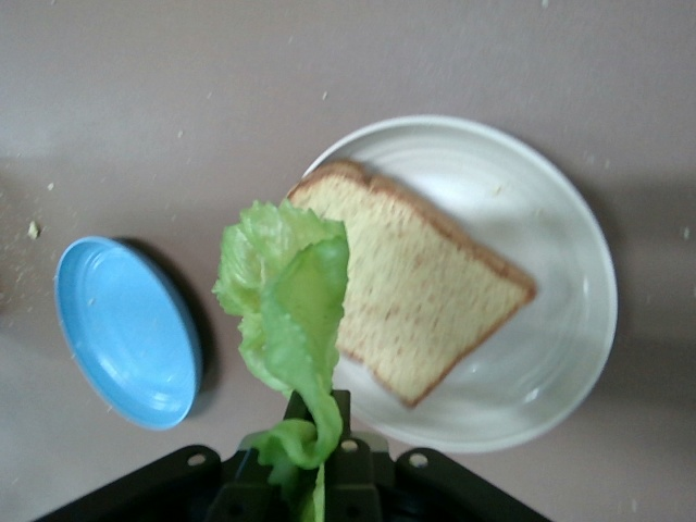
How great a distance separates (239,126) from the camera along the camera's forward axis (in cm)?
30.0

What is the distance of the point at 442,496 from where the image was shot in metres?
0.096

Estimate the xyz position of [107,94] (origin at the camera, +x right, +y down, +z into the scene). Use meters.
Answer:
(-0.208, -0.144, 0.356)

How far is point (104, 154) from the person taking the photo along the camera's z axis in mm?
380

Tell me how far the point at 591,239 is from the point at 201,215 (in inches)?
10.93

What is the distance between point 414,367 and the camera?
0.847ft

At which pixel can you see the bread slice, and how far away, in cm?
(419, 294), 24.0 cm

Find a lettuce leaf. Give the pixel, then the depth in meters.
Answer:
(285, 298), 0.131 meters

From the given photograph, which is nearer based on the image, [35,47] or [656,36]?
[656,36]

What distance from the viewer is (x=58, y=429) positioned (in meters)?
0.594

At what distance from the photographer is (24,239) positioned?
0.493 meters

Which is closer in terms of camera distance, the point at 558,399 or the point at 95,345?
the point at 558,399

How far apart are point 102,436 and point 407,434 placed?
0.453 metres

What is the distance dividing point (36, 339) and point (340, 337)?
1.630 feet

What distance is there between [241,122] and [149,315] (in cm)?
21.3

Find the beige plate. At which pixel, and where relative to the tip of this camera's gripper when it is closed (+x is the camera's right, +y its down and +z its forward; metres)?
(566,326), offset (0.125, -0.026, 0.059)

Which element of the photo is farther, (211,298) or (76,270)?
(76,270)

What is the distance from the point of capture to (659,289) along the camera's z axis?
206mm

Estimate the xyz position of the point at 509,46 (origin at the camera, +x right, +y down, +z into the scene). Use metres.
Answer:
(0.079, -0.108, 0.209)

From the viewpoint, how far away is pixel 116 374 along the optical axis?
0.445 metres
